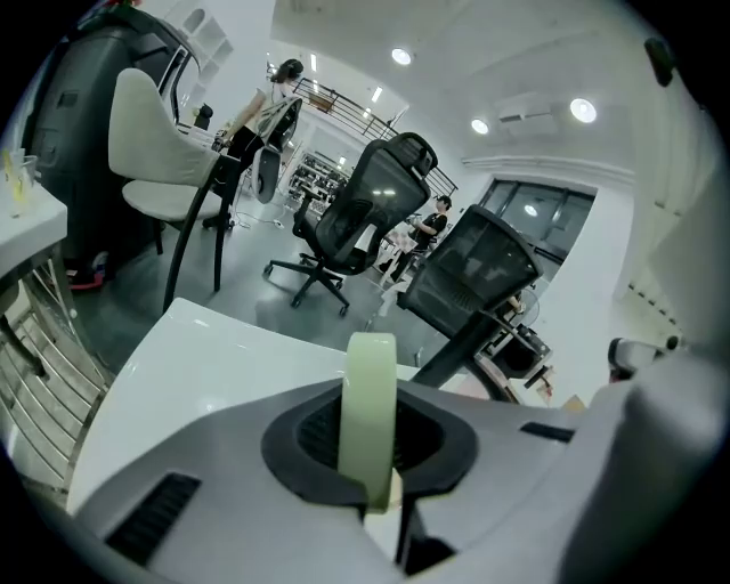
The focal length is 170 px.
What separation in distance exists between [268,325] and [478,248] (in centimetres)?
107.5

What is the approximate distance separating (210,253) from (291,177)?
4768 millimetres

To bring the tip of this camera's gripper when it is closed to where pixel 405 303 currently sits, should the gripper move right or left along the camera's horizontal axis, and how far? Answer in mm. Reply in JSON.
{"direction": "right", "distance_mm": 209}

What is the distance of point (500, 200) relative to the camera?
411.4 centimetres

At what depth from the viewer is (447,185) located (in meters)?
5.323

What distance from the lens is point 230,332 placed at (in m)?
0.176

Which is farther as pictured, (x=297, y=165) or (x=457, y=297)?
(x=297, y=165)

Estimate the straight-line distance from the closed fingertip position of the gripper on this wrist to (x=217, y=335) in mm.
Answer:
183

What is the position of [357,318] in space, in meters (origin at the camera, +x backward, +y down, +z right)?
(-1.325, 0.207, -0.041)

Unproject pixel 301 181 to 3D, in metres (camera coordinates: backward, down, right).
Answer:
(-4.602, -3.393, -1.875)

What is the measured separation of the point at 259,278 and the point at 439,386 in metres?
1.163

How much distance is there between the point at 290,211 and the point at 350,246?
2889mm

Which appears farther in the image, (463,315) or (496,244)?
(463,315)

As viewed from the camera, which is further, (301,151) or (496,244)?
(301,151)

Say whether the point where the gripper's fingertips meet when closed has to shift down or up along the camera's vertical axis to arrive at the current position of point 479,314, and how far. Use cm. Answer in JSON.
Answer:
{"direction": "up", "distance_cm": 2.5}

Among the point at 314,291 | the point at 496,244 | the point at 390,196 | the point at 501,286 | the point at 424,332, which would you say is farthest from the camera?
the point at 424,332

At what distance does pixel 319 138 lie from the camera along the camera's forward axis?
4007 millimetres

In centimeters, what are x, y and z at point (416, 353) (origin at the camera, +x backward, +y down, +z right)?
(-137.9, 51.6, 45.7)

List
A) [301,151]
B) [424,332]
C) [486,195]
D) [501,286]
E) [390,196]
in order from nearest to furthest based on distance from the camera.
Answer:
[501,286] < [390,196] < [424,332] < [301,151] < [486,195]

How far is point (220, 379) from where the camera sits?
13.1 centimetres

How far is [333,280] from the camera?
1584 millimetres

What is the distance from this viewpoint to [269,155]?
3.413 ft

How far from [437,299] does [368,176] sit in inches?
27.77

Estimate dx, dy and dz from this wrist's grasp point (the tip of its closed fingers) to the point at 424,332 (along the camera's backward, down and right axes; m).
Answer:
(-1.719, 0.395, 0.681)

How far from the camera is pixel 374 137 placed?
429.2 centimetres

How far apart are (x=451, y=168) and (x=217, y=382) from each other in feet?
24.478

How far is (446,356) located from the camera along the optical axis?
0.711ft
